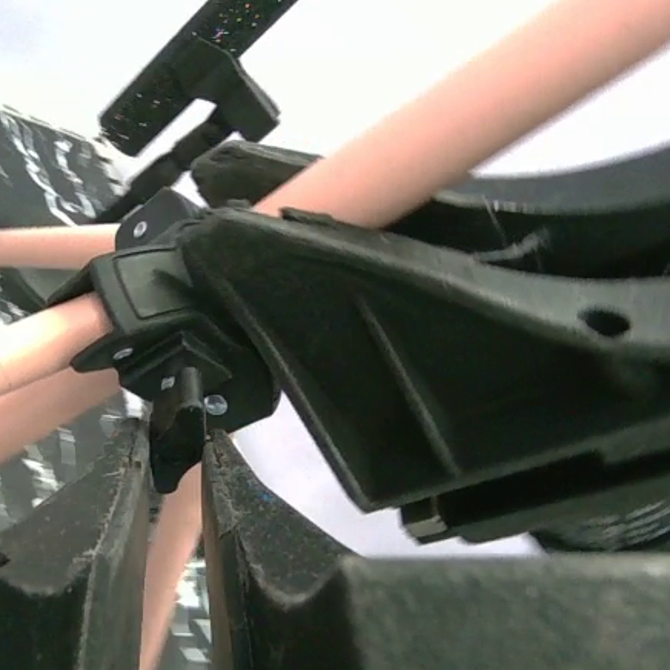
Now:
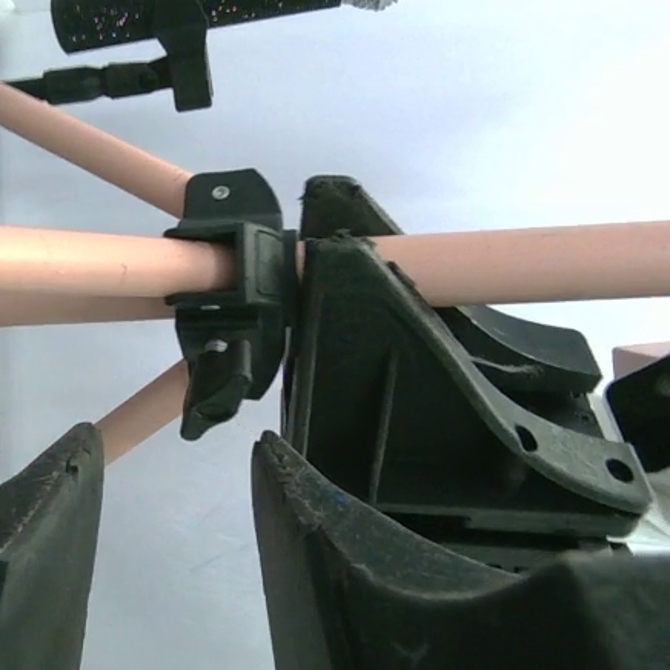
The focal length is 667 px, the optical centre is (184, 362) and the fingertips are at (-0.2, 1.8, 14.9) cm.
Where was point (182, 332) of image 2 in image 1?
[133, 388]
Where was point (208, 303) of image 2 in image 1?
[118, 350]
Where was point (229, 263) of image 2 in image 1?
[102, 303]
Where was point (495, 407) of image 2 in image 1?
[532, 304]
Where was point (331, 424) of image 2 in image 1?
[369, 405]
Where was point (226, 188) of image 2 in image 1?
[143, 222]
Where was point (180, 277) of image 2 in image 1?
[66, 340]
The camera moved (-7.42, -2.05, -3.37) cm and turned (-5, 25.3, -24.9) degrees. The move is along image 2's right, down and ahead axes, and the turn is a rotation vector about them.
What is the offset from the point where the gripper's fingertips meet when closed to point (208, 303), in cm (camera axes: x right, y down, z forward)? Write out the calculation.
Same point in image 1: (118, 350)
Lens distortion: small
Corrected for the turn = (118, 350) rotated by (5, -25.3, 24.9) degrees = (-179, 184)
Shift in x = -179 − 208 = -387 px
Pixels from centre = -179 − 184 = -363 px
Depth = (focal length × move right − pixels from centre × move ahead) / shift = (667 × (-7.42) − (-363) × (-3.37)) / (-387) = (-4949.14 − 1223.31) / (-387) = -6172.45 / (-387) = 15.9 cm
Right of the camera = (x − centre x) × depth / focal length = (208 − 184) × 15.9 / 667 = 0.6 cm
Down from the camera = (y − centre y) × depth / focal length = (303 − 362) × 15.9 / 667 = -1.4 cm
From the fingertips = (right, down, depth) − fingertips = (0.6, -1.4, 15.9) − (-0.2, 1.8, 14.9) = (0.8, -3.2, 1.0) cm
Between the fingers? no
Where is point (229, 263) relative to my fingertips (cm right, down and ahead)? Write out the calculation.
Same point in image 1: (102, 303)
Lens distortion: small
Corrected for the turn = (102, 303) rotated by (5, -25.3, 24.9) degrees = (-175, 125)
Shift in x = -175 − 229 = -404 px
Pixels from centre = -175 − 184 = -359 px
Depth = (focal length × move right − pixels from centre × move ahead) / shift = (667 × (-7.42) − (-359) × (-3.37)) / (-404) = (-4949.14 − 1209.83) / (-404) = -6158.97 / (-404) = 15.2 cm
Right of the camera = (x − centre x) × depth / focal length = (229 − 184) × 15.2 / 667 = 1.0 cm
Down from the camera = (y − centre y) × depth / focal length = (263 − 362) × 15.2 / 667 = -2.3 cm
From the fingertips = (right, down, depth) − fingertips = (1.0, -2.3, 15.2) − (-0.2, 1.8, 14.9) = (1.2, -4.1, 0.3) cm
Between the fingers? no
